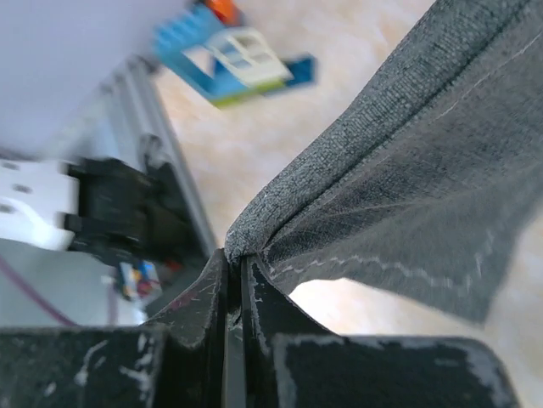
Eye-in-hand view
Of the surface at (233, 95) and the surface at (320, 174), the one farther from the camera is the surface at (233, 95).
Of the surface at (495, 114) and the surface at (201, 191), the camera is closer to the surface at (495, 114).
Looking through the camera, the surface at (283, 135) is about 16.1in away.
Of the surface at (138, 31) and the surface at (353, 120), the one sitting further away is the surface at (138, 31).
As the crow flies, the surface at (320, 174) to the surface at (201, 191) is 13.0in.
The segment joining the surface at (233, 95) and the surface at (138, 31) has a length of 8.3in.
